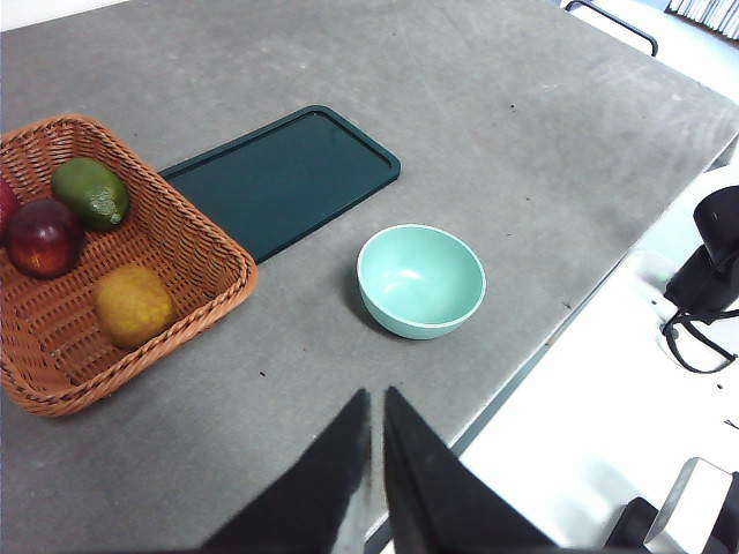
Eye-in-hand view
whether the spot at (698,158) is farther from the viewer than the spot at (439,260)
yep
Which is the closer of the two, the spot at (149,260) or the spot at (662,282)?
the spot at (149,260)
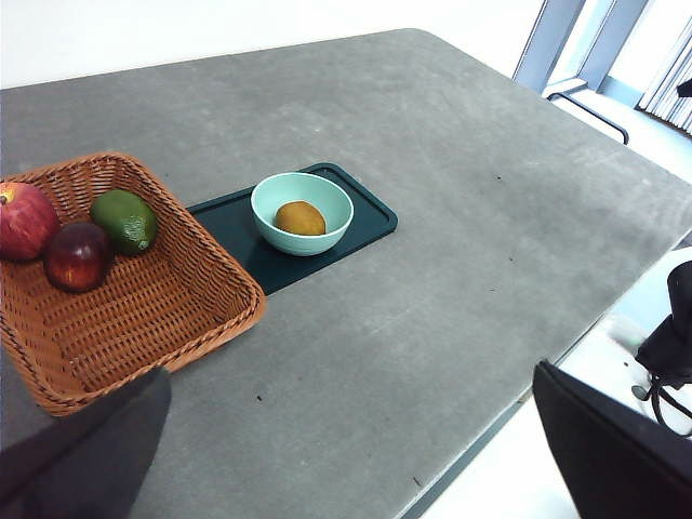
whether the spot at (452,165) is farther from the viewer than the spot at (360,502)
yep
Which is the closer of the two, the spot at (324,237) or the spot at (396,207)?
the spot at (324,237)
